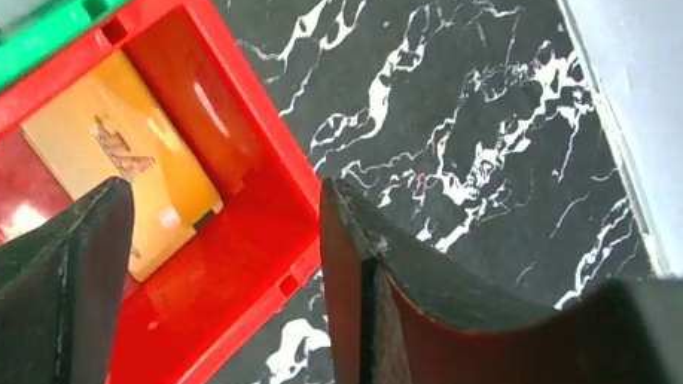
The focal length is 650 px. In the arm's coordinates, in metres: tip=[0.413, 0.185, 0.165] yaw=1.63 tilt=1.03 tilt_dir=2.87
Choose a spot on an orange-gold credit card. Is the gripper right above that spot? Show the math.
Orange-gold credit card: pixel (103, 134)
Where the gripper would land: (71, 177)
Gap right in the image ≈ 0.013 m
Gap up in the image ≈ 0.018 m
Image right, in the arm's axes = (cos(yaw), sin(yaw)) = (cos(1.63), sin(1.63)) = (-0.059, 0.998)
Image up, in the arm's axes = (-sin(yaw), cos(yaw)) = (-0.998, -0.059)
Move = gap right × image right + gap up × image up = 0.013 × (-0.059, 0.998) + 0.018 × (-0.998, -0.059) = (-0.019, 0.012) m
Goal = tip + move = (0.413, 0.185) + (-0.019, 0.012) = (0.394, 0.197) m
Distance to move = √((-0.019)² + 0.012²) = 0.022 m
Lined up (within 0.02 m)? 0.022 ≥ 0.02, so no
